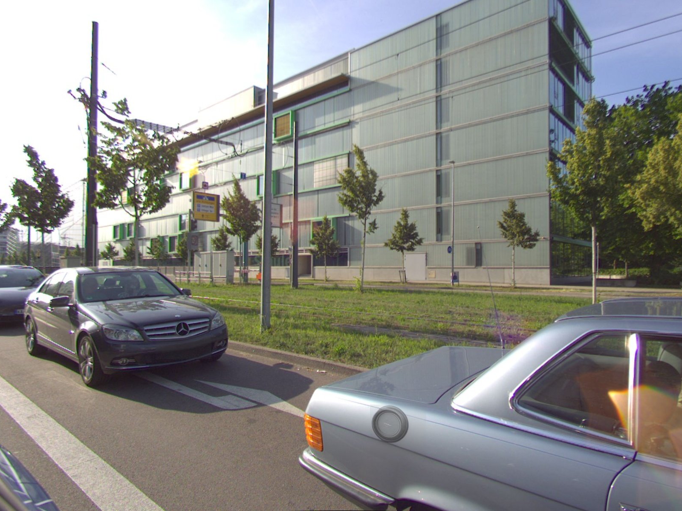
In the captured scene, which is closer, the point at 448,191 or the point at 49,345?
the point at 49,345

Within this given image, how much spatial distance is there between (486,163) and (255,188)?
3349 cm

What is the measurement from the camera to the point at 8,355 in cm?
699

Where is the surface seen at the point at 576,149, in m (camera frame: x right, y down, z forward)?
(7.31, -3.20, 13.08)

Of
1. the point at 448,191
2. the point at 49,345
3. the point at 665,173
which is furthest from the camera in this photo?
the point at 448,191

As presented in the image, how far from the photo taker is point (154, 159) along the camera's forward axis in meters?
12.3

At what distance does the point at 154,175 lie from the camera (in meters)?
12.2

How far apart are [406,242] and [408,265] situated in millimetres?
6325

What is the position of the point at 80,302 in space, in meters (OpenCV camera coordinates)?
(-3.53, 0.62, 5.80)

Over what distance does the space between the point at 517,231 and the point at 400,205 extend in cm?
1629

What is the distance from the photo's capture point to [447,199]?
1616 inches

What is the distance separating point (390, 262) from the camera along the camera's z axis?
45376 millimetres

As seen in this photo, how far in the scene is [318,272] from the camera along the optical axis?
5255 centimetres

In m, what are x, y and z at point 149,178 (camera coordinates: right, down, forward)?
(-5.76, -2.26, 12.91)

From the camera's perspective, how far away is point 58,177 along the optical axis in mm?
19702

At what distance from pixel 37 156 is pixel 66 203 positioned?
2290 millimetres

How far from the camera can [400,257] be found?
1755 inches

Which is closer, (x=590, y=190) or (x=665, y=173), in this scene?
(x=590, y=190)

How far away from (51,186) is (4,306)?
1203 centimetres

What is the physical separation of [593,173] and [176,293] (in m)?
13.8

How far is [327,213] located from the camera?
51739mm

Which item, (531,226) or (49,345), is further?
(531,226)

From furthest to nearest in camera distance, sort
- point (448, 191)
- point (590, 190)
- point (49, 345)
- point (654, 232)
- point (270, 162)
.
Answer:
1. point (448, 191)
2. point (654, 232)
3. point (590, 190)
4. point (270, 162)
5. point (49, 345)
